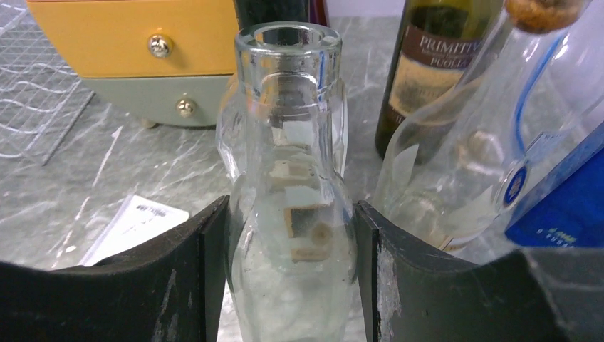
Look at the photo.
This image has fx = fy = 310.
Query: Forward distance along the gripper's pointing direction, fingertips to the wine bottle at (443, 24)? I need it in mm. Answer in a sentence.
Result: The fingertips would come level with the wine bottle at (443, 24) after a forward move of 148mm.
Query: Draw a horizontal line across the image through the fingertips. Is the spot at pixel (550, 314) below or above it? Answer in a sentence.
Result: The spot at pixel (550, 314) appears below the fingertips in the image.
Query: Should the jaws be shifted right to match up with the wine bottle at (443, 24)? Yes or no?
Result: yes
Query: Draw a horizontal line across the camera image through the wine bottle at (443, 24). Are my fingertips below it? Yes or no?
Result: Yes.
